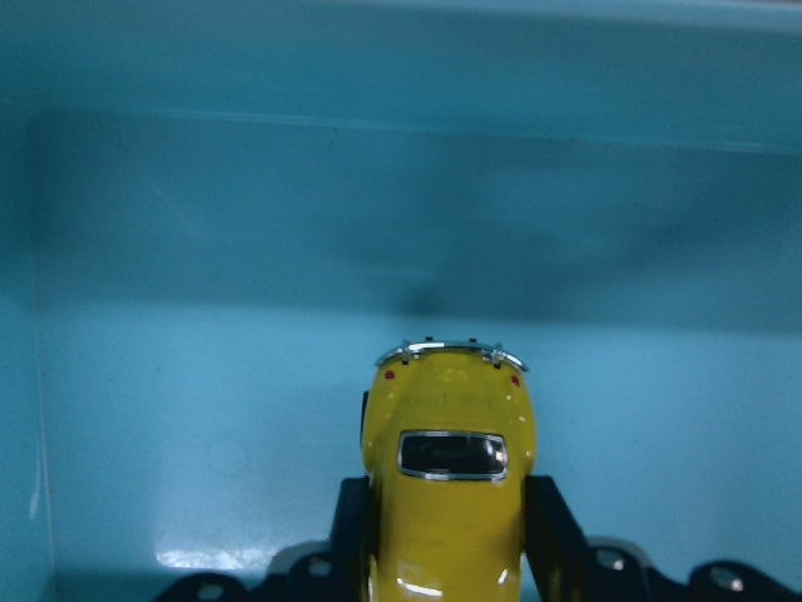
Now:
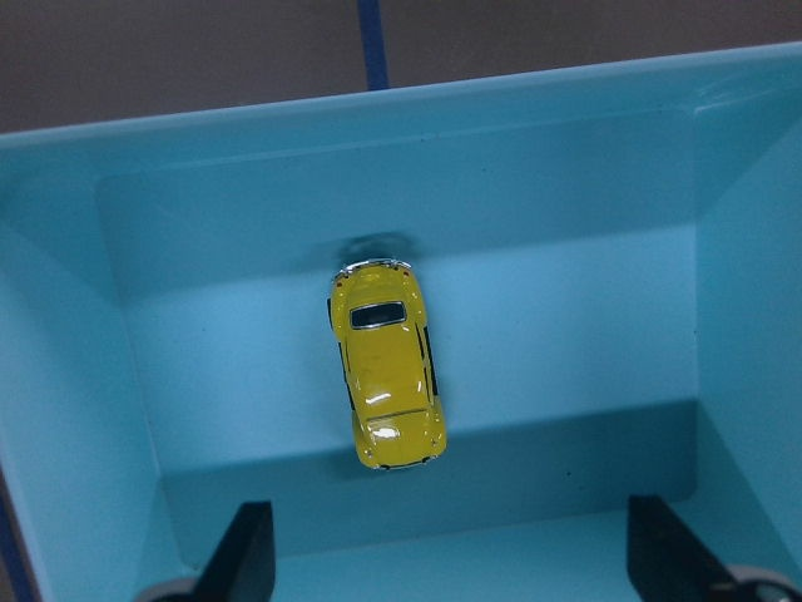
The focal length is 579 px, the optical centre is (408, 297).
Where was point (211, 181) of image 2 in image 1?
[213, 144]
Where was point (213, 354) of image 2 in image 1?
[167, 408]
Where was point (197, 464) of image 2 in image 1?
[112, 563]
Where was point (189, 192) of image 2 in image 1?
[176, 155]
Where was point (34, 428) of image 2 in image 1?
out of view
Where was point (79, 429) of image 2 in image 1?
out of view
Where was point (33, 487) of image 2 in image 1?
out of view
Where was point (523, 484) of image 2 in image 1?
out of view
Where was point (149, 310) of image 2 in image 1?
[81, 324]
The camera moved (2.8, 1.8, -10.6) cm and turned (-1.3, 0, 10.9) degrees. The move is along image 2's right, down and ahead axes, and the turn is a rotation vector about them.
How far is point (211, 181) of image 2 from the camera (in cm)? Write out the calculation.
Match in image 1: (213, 144)
Lens distortion: small
With the camera's turn undone = (213, 144) rotated by (1.3, 0, -10.9) degrees = (185, 170)
Disparity in x = 185 - 211 = -26 px
Pixels from centre = 185 - 408 = -223 px
Depth = (focal length * move right - pixels from centre * move ahead) / disparity = (579 * 2.8 - (-223) * (-10.6)) / (-26) = (1621.2 - 2363.8) / (-26) = -742.6 / (-26) = 28.6 cm
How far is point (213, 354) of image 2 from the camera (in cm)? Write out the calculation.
Match in image 1: (167, 408)
Lens distortion: small
With the camera's turn undone = (167, 408) rotated by (1.3, 0, -10.9) degrees = (192, 438)
Disparity in y = 438 - 354 = 84 px
Pixels from centre = 438 - 297 = 141 px
Depth = (focal length * move down - pixels from centre * move ahead) / disparity = (579 * 1.8 - 141 * (-10.6)) / 84 = (1042.2 - (-1494.6)) / 84 = 2536.8 / 84 = 30.2 cm
